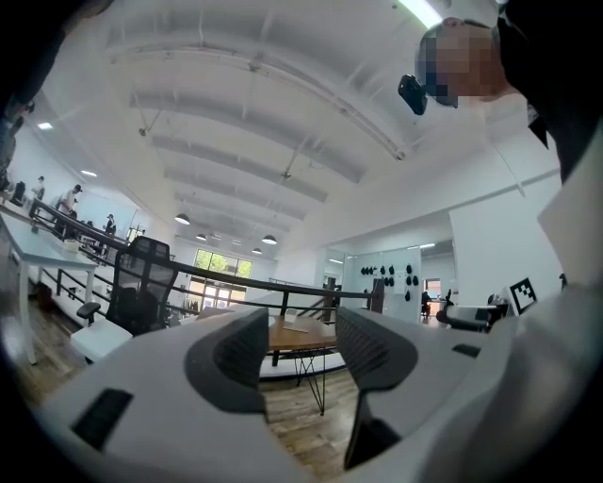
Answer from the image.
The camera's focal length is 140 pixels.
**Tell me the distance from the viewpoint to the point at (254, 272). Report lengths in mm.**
6776 mm

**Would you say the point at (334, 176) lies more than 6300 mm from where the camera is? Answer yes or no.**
no

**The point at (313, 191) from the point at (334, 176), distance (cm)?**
101.3 cm

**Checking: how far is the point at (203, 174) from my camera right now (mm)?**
3968 mm

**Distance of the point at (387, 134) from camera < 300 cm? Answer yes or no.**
yes

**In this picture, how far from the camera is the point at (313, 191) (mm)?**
4344 mm

